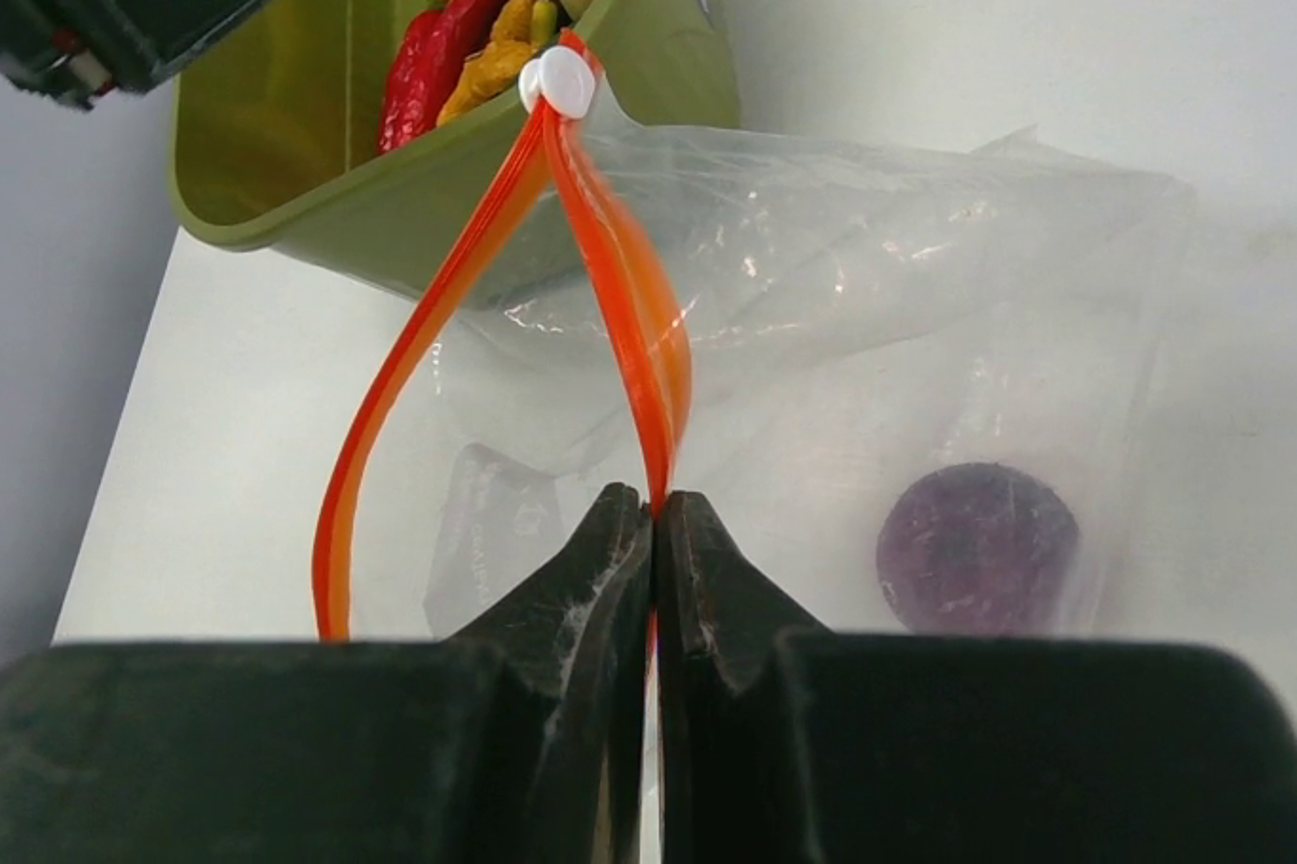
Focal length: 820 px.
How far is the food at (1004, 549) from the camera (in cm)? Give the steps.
Physical size ≈ 7.8 cm
Edges: (878, 549), (1075, 549)
Size in pixels = 1075 - 878 = 197 px
Distance = focal length × physical size / size in pixels = 820 × 7.8 / 197 = 32.5 cm
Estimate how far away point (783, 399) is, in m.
0.390
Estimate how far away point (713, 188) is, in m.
0.417
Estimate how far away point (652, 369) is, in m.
0.137
